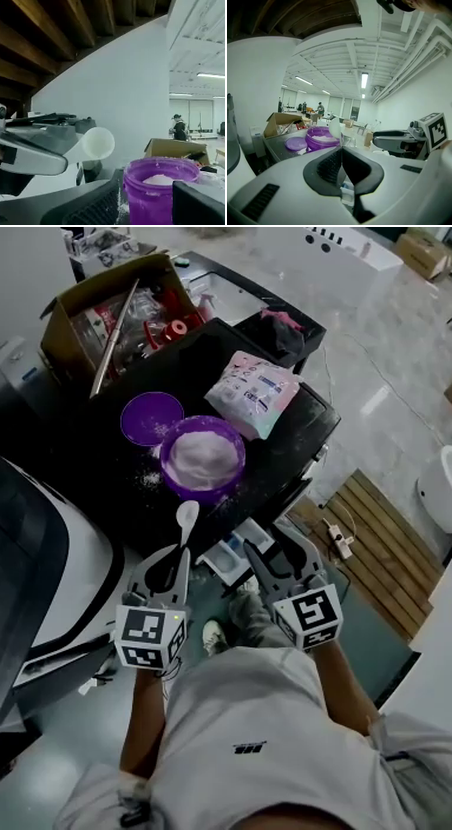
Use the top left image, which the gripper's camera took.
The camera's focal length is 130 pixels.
Of the spot at (138,82) and the tub located at (160,200), which lies nearer to the camera? Tell me briefly.
Should be the tub located at (160,200).
Of the spot at (115,175) and the spot at (196,64), which lies nearer to the camera? Tell me briefly.
Should be the spot at (115,175).
Of the spot at (50,107) and the spot at (155,141), which lies nearer to the camera? Tell me briefly.
Should be the spot at (155,141).
